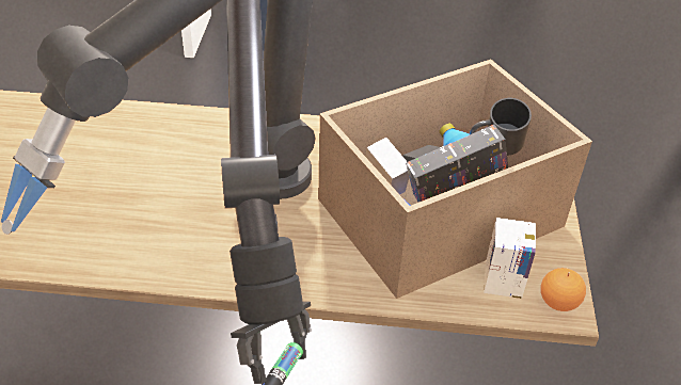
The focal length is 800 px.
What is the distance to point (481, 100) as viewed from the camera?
1.696 m

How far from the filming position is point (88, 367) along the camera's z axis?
84.49 inches

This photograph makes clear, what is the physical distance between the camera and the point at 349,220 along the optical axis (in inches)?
60.21

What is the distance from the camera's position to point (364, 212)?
145.6 cm

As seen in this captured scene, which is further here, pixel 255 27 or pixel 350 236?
pixel 350 236

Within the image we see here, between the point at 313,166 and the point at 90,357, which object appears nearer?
the point at 313,166

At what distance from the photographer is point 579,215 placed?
265.1 centimetres

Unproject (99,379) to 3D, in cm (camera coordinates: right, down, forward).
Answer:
(-64.8, 50.3, 212.0)

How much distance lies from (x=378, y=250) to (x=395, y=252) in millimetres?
67

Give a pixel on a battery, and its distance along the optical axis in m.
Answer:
(281,370), 0.892 m

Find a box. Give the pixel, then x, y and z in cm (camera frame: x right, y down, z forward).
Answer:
(389, 164), at (8.9, -5.1, 146.5)

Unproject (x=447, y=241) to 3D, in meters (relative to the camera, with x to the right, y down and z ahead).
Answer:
(0.191, 0.087, 1.420)

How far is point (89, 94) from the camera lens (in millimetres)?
1229

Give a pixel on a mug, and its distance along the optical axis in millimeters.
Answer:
(509,118), 1570 millimeters

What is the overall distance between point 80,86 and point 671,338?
5.968ft

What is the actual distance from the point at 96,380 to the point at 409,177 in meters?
1.161

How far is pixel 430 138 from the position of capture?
1.686 meters

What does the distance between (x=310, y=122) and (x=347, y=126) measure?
30.9 centimetres

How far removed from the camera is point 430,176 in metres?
1.399
